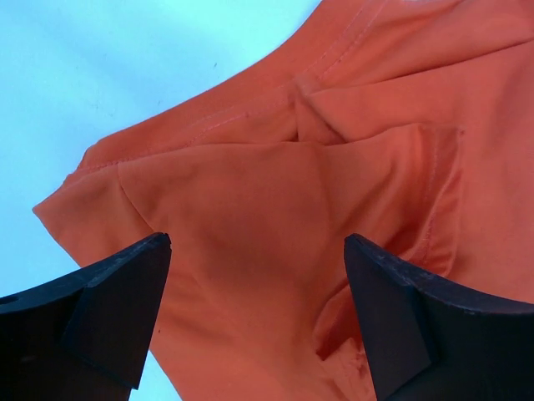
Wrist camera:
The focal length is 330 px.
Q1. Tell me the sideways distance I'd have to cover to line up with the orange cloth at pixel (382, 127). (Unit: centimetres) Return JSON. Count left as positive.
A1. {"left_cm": -6.5}

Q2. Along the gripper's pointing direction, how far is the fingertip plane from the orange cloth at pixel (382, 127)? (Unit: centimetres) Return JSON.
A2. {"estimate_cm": 5.6}

